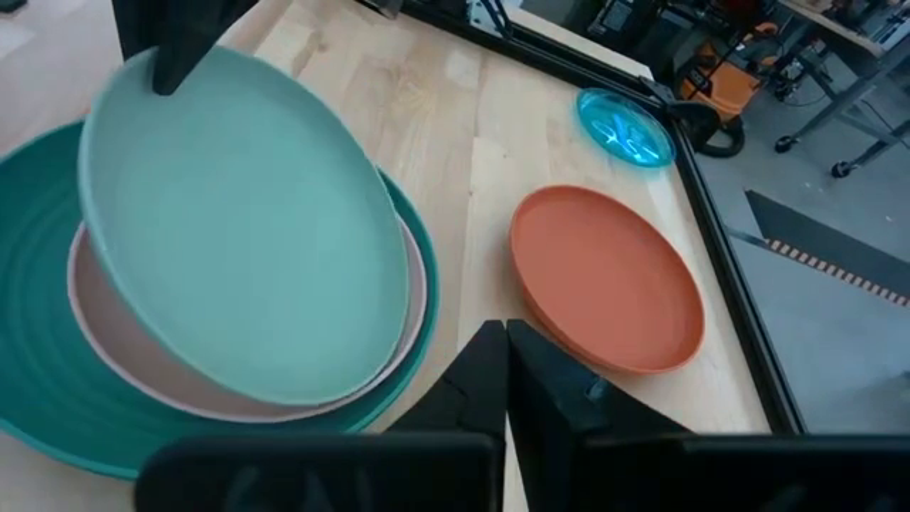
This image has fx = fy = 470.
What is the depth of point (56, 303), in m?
0.237
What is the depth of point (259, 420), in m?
0.219
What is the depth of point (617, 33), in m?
2.608
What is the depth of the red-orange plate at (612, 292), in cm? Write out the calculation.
True size ≈ 18.7 cm
Edge pixels: (523, 201), (684, 362)
Apparent size = √((684 − 523)² + (362 − 201)²) = 228 px
Depth = focal length × true size / apparent size = 470 × 18.7 / 228 = 38.5 cm
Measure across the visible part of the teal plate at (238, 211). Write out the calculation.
True size ≈ 17.4 cm
Edge pixels: (112, 79), (377, 373)
Apparent size = √((377 − 112)² + (373 − 79)²) = 396 px
